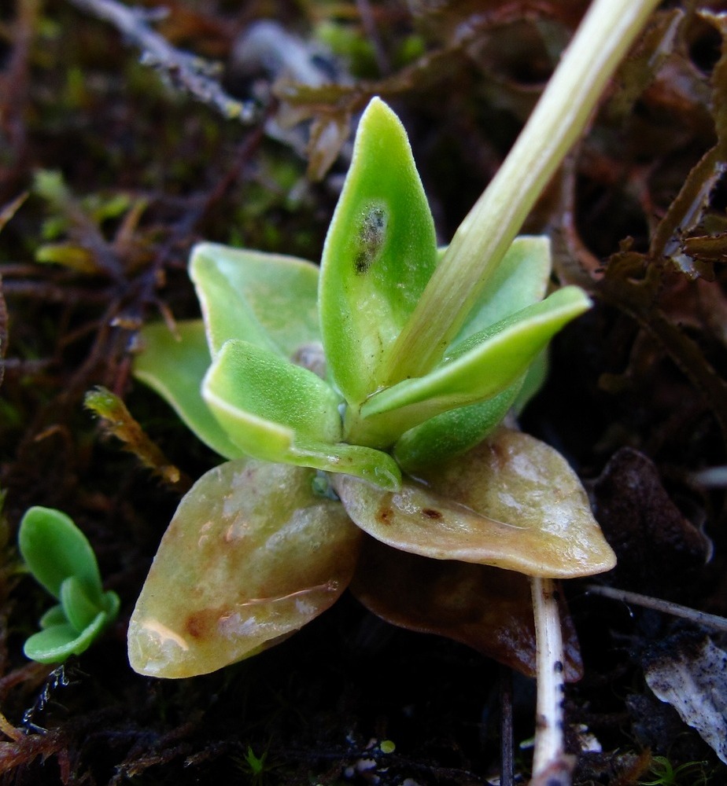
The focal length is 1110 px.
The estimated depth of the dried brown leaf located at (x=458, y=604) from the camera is 0.051 m.
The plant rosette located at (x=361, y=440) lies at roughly 0.051 m from the camera.
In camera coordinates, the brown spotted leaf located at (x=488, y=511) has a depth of 0.050 m.
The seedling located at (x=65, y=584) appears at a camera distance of 0.052 m.
